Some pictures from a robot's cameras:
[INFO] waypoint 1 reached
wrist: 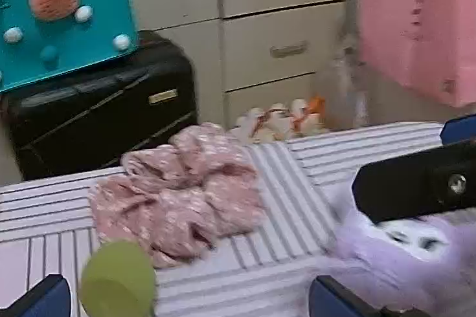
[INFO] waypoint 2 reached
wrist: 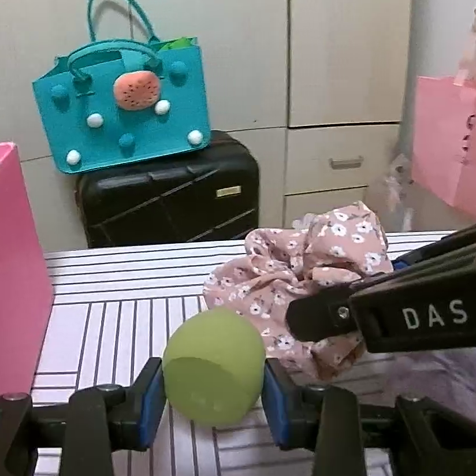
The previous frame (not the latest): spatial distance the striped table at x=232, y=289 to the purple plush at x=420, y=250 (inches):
4.1
